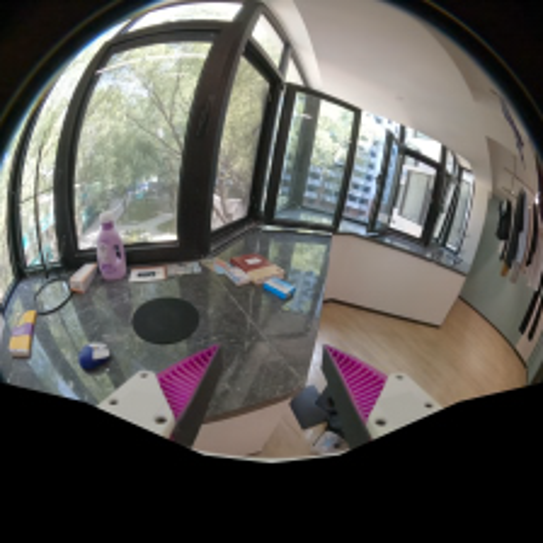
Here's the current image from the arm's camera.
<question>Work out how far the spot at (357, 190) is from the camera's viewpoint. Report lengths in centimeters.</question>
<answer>around 251.2 cm</answer>
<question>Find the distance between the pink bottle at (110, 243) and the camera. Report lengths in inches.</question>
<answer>around 24.2 in</answer>
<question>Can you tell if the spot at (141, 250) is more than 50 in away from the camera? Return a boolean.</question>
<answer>false</answer>
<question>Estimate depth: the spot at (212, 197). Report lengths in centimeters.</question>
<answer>around 86.1 cm</answer>
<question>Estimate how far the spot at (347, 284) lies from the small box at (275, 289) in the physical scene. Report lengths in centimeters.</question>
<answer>around 174.6 cm</answer>
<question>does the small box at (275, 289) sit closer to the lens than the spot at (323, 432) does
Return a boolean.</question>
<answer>true</answer>
